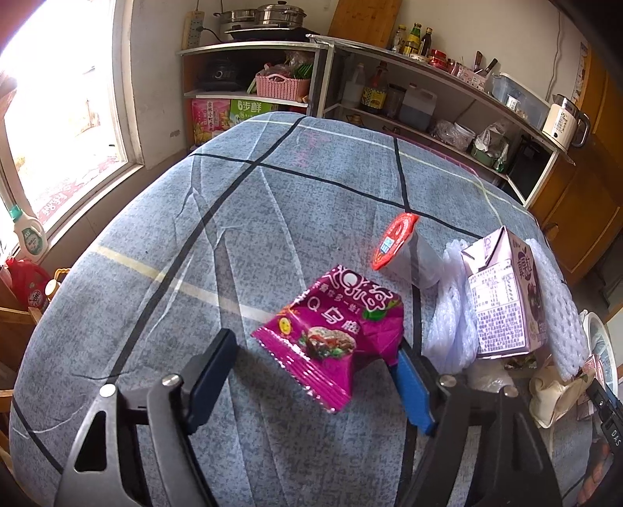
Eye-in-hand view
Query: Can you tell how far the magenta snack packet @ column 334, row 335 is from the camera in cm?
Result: About 9.6 cm.
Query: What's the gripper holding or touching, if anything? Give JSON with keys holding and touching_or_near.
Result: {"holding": null, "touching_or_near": "magenta snack packet, between the open jaws and close to the right one"}
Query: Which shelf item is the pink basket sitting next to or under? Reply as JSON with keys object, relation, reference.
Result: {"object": "pink basket", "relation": "under", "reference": "shelf top with the pots on it"}
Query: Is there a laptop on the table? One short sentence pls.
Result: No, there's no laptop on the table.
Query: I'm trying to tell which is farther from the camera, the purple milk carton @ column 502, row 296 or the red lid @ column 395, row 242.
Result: The red lid.
